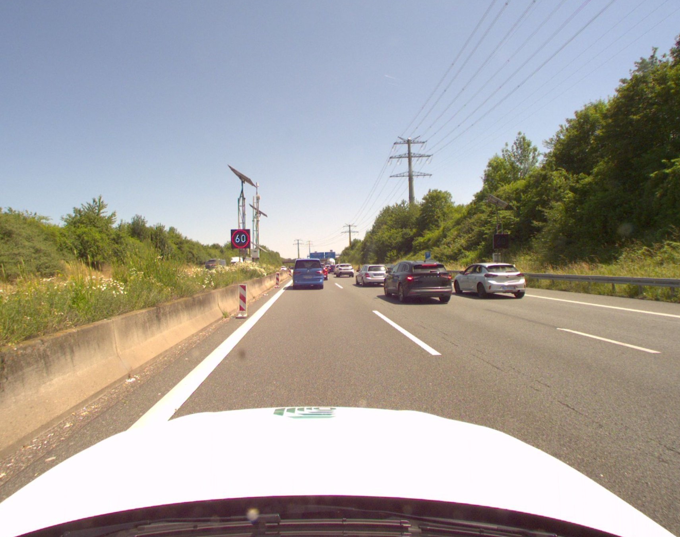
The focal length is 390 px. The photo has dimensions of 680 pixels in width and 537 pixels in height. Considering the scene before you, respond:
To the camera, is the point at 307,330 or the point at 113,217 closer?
the point at 307,330

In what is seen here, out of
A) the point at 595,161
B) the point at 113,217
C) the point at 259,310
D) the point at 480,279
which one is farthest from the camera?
the point at 113,217

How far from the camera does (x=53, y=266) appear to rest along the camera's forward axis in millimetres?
35322

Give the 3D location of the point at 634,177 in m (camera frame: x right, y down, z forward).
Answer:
(17.90, -5.57, 25.73)

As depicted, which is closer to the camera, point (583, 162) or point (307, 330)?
point (307, 330)

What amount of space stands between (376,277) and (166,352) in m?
19.0

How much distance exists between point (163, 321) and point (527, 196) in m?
36.1

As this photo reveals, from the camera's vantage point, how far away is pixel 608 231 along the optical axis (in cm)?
2521

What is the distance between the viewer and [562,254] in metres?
24.5

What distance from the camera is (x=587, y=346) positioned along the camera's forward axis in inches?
282

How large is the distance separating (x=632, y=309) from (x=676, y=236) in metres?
12.4

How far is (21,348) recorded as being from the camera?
3.21 m

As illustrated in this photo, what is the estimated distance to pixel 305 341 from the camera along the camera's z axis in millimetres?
7626

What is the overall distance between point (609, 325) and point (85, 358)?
1047 cm

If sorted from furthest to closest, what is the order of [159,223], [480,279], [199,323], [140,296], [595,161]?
[159,223] > [595,161] > [480,279] > [199,323] > [140,296]

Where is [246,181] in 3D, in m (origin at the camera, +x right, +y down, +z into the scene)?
(-5.90, -5.32, 23.29)

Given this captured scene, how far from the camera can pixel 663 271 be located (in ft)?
52.1

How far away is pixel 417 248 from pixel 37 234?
52172 mm

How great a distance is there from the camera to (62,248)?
133ft

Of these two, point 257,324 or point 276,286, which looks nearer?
point 257,324

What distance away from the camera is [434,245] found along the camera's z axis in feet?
192

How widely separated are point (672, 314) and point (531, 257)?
20543 millimetres

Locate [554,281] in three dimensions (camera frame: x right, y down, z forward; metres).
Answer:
(11.28, 0.69, 21.99)
